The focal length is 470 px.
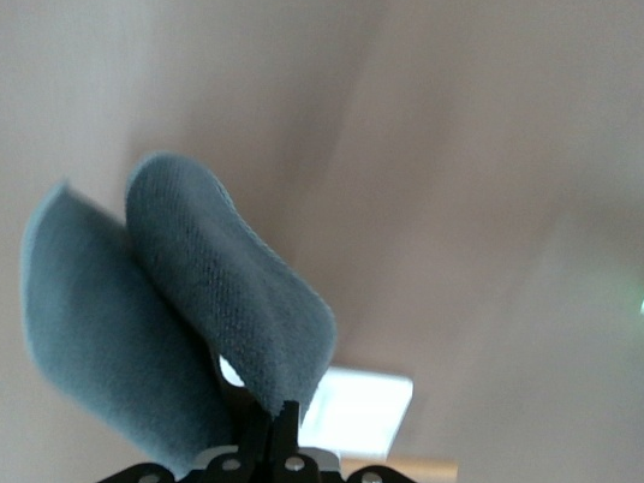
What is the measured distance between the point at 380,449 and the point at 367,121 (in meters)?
0.35

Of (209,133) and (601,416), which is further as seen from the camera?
(601,416)

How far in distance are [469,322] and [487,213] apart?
0.392ft

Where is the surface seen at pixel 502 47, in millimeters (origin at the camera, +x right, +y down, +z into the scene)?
(160, -172, 421)

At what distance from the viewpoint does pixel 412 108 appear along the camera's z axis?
411 mm

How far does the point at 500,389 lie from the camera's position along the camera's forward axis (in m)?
0.55

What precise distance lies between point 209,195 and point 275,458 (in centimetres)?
10.1

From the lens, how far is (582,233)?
515 millimetres

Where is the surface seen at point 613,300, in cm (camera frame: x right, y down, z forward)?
(34.6, 7.1, 56.2)

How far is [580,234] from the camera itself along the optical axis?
515mm

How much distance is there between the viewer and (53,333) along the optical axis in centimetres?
15.2

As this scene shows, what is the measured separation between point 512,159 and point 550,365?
266 millimetres

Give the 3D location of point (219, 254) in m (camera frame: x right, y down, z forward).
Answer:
(-0.036, 0.004, 0.162)

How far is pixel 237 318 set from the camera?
0.15 m

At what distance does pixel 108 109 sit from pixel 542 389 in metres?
0.56

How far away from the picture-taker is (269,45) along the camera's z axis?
0.36 m

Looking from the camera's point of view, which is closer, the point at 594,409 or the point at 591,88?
the point at 591,88

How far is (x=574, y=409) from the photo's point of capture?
0.60 metres

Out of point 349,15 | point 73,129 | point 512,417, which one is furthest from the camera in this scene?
point 512,417

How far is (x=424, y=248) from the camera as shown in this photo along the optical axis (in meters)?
0.46

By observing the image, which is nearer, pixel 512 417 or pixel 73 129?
pixel 73 129

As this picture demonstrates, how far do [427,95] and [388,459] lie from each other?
0.39m

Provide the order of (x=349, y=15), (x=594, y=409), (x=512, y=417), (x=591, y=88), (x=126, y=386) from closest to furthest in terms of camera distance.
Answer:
(x=126, y=386) → (x=349, y=15) → (x=591, y=88) → (x=512, y=417) → (x=594, y=409)
